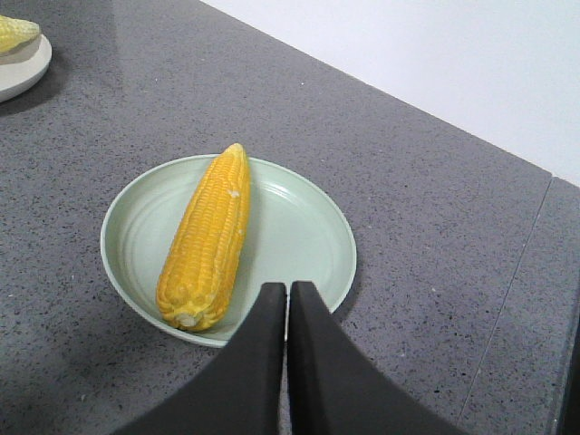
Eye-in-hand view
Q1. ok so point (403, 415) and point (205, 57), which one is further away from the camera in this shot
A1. point (205, 57)

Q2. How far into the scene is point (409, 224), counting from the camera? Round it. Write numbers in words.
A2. seventeen inches

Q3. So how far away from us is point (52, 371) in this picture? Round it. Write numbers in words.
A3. eleven inches

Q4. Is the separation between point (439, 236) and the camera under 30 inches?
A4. yes

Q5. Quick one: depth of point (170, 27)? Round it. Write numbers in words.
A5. twenty-five inches

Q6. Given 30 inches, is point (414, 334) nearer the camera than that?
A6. yes

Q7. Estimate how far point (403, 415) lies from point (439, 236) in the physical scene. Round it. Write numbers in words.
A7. fifteen inches

